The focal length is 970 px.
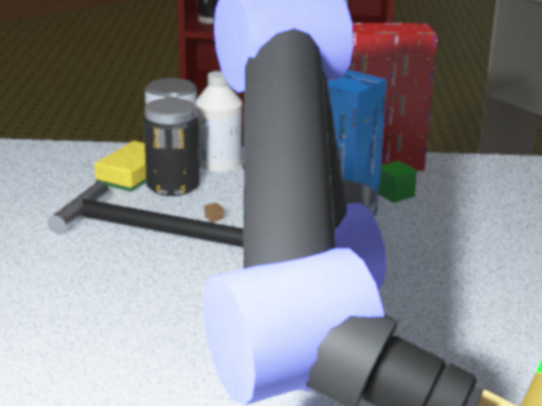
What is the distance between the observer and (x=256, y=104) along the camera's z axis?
0.853 meters

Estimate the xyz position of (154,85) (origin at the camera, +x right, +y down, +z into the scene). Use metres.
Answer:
(-0.169, -0.171, 1.452)

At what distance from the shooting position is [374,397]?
69.0 cm

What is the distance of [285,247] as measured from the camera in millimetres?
729

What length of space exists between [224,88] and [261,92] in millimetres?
568

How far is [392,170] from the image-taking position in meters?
1.366

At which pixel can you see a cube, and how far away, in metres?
[397, 181], 1.351 metres

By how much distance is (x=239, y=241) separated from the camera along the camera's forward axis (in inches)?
48.27

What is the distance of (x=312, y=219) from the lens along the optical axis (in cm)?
75.4

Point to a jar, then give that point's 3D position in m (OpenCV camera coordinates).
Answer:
(171, 146), at (-0.133, -0.076, 1.332)

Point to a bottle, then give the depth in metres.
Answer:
(219,126), 1.420 metres

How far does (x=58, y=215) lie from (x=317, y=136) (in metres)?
0.534

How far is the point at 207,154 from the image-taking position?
1444 mm

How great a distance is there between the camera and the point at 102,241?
1254mm

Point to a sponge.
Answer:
(123,167)

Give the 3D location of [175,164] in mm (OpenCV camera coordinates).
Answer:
(-129, -52, 1345)
